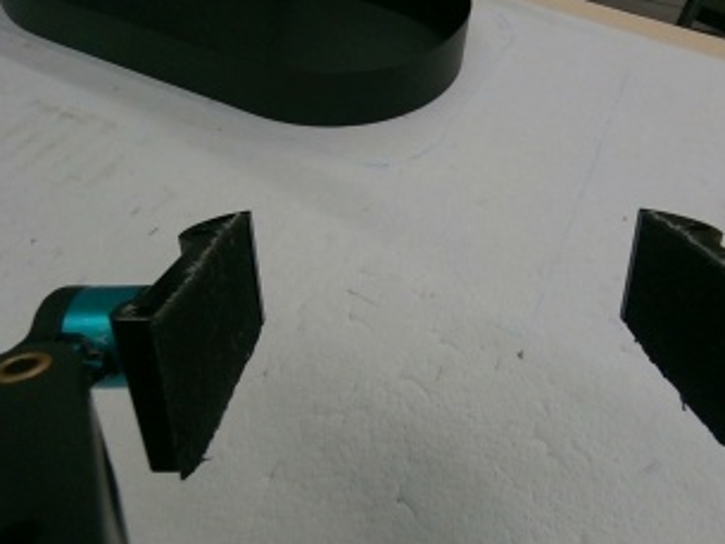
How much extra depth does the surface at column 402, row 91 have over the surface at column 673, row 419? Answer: ~87mm
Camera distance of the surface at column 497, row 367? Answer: ~172mm
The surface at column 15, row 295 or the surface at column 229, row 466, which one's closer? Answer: the surface at column 229, row 466
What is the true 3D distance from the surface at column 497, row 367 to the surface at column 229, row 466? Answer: ~90mm
